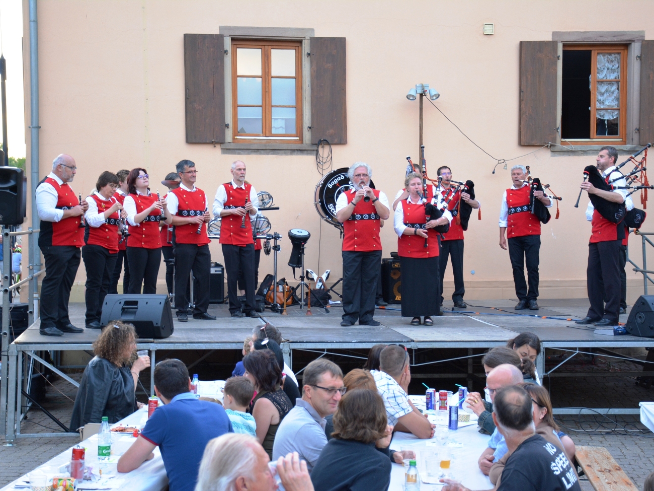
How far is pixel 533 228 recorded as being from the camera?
8.52 metres

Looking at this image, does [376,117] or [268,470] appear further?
[376,117]

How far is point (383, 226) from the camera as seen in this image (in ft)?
31.6

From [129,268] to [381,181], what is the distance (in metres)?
3.83

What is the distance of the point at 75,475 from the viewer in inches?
126

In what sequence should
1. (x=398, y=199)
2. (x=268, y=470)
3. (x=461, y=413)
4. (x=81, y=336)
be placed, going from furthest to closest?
(x=398, y=199) > (x=81, y=336) > (x=461, y=413) > (x=268, y=470)

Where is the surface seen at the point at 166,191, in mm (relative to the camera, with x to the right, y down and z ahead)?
(-2202, -740, 9268)

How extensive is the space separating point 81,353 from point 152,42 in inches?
167

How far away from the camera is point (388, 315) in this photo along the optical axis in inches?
321

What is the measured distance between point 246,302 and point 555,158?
16.6ft

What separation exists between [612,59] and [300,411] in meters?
8.67

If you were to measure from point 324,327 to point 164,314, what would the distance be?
172 centimetres

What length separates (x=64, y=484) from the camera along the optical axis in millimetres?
3032

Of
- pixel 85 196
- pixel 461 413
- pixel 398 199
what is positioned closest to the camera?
pixel 461 413

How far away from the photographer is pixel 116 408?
15.2ft

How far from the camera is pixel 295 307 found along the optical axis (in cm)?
874

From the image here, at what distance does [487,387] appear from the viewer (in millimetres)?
3809

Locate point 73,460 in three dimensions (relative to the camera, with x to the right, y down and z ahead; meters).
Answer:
(-1.21, 1.02, 3.21)

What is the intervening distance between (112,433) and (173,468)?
2.99ft

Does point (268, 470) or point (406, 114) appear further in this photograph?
point (406, 114)

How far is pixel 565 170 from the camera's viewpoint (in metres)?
9.77

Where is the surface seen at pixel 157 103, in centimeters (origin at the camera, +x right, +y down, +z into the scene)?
(-230, -193, 915)

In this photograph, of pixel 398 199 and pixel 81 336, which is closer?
pixel 81 336
